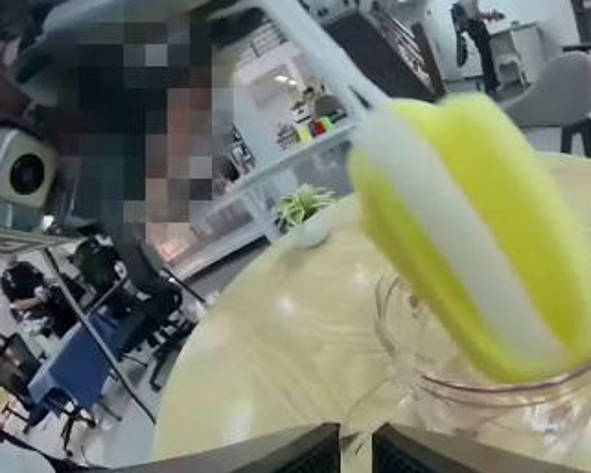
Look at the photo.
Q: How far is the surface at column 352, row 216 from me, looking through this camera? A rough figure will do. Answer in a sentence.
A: In this image, the depth of the surface at column 352, row 216 is roughly 43 centimeters.
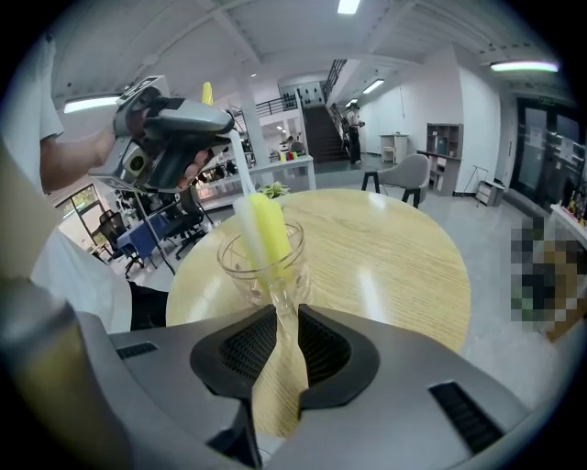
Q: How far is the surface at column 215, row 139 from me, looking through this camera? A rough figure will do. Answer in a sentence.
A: In this image, the depth of the surface at column 215, row 139 is roughly 12 centimeters.
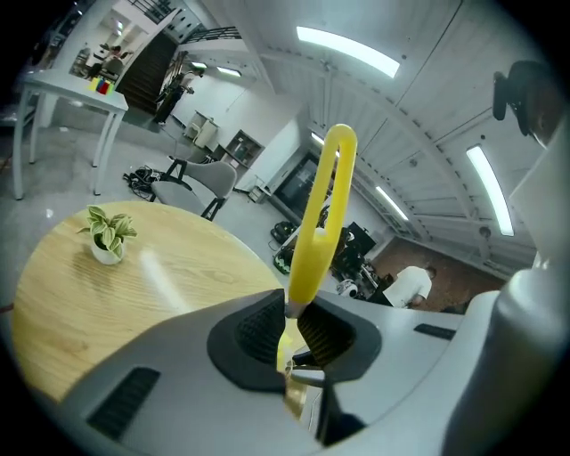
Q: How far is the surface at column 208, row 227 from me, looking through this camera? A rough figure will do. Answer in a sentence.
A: In this image, the depth of the surface at column 208, row 227 is roughly 40 centimeters.
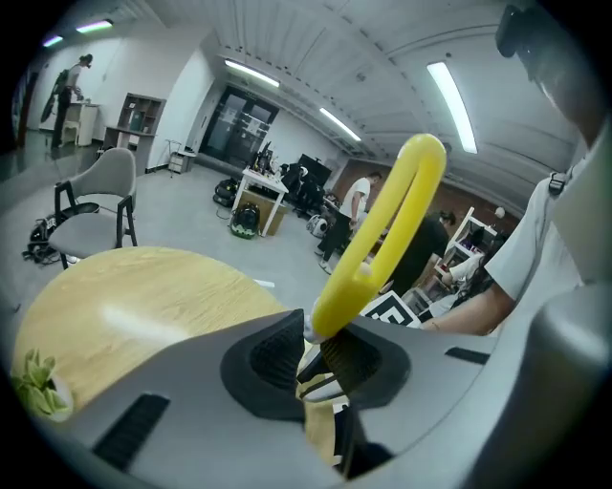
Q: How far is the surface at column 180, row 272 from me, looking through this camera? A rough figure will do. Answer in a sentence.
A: In this image, the depth of the surface at column 180, row 272 is roughly 26 centimeters.
